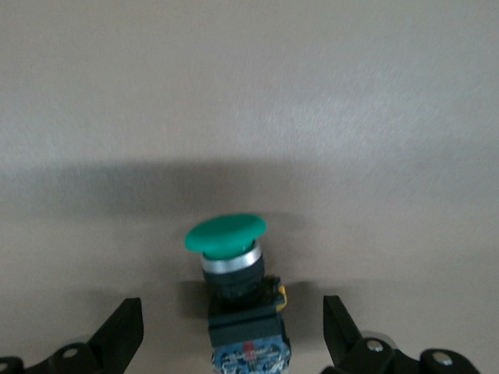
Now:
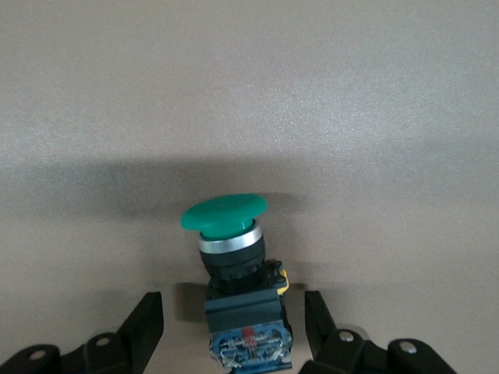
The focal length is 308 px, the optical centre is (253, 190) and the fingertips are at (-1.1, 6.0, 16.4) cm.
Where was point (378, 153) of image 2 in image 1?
[379, 156]
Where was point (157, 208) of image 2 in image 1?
[154, 210]
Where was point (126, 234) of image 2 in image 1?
[122, 234]
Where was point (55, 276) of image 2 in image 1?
[52, 275]
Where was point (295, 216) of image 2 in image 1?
[296, 222]
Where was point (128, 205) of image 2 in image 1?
[124, 207]
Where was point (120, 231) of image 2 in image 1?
[116, 231]
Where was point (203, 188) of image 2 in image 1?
[202, 192]
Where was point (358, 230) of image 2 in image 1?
[359, 232]
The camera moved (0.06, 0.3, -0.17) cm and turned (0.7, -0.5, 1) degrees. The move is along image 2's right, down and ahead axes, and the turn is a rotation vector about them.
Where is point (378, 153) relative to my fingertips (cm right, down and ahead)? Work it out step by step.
In image 1: (379, 156)
Lens distortion: small
Corrected for the turn = (379, 156) rotated by (-0.7, 0.5, -1) degrees = (381, 157)
Disparity in y = 157 - 153 = 4 px, too small to triangulate
Depth ~ 14.7 cm
Right of the camera = (x - centre x) * depth / focal length = (378 - 253) * 14.7 / 308 = 6.0 cm
Down from the camera = (y - centre y) * depth / focal length = (153 - 190) * 14.7 / 308 = -1.8 cm
From the fingertips = (right, down, depth) - fingertips = (6.0, -1.8, 14.7) - (-1.1, 6.0, 16.4) = (7.1, -7.8, -1.7) cm
Between the fingers? no
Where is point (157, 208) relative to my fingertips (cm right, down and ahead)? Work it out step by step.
In image 1: (154, 210)
Lens distortion: small
Corrected for the turn = (154, 210) rotated by (-0.7, 0.5, -1) degrees = (157, 215)
Disparity in y = 215 - 208 = 7 px, too small to triangulate
Depth ~ 15.4 cm
Right of the camera = (x - centre x) * depth / focal length = (157 - 253) * 15.4 / 308 = -4.8 cm
Down from the camera = (y - centre y) * depth / focal length = (208 - 190) * 15.4 / 308 = 0.9 cm
From the fingertips = (right, down, depth) - fingertips = (-4.8, 0.9, 15.4) - (-1.1, 6.0, 16.4) = (-3.7, -5.1, -1.0) cm
Between the fingers? no
